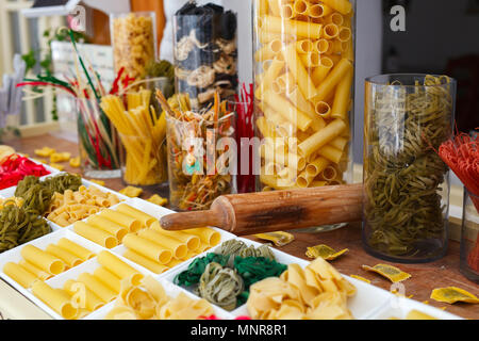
Tell me the actual length of the yellow pasta tube seen at [291, 27]. Measure in m.
0.093 m.
Could you tell me how long the glass cylinder jar seen at [406, 166] is in the real world, in m?
0.251 m.
open gripper how much for the wooden rolling pin, in m?
0.053 m.
I'm curious how wide the glass cylinder jar seen at [406, 166] is. Measure in m.
0.109 m.
